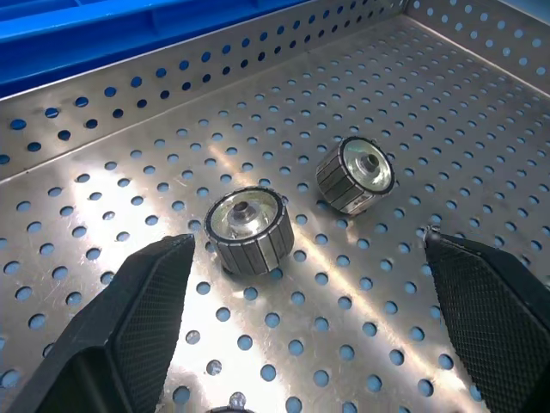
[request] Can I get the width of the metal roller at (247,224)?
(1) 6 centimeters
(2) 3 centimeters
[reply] 2
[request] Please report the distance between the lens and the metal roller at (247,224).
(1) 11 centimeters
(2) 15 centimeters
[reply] 2
